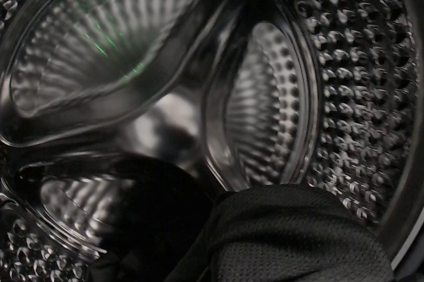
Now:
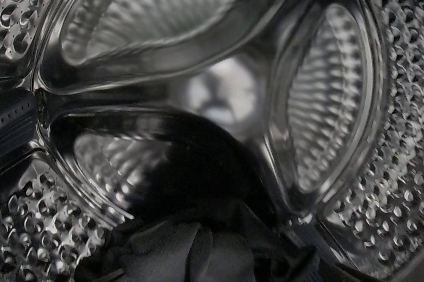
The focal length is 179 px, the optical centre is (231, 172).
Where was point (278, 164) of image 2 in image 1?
[226, 180]
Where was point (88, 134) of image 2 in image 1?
[50, 181]
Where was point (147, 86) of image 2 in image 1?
[96, 131]
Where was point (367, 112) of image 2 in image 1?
[307, 117]
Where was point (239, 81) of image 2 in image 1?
[179, 112]
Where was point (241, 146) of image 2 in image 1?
[190, 171]
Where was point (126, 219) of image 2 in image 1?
[100, 254]
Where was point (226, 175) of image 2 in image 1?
[182, 198]
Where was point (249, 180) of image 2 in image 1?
[204, 199]
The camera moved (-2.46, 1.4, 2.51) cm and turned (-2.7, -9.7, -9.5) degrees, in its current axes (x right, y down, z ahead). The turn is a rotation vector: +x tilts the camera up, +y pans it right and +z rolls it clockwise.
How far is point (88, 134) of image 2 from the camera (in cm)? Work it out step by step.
Match in image 1: (50, 181)
Lens distortion: too large to triangulate
Estimated depth ~ 19.3 cm
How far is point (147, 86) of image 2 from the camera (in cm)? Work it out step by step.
Match in image 1: (96, 131)
Lens distortion: too large to triangulate
Estimated depth ~ 16.9 cm
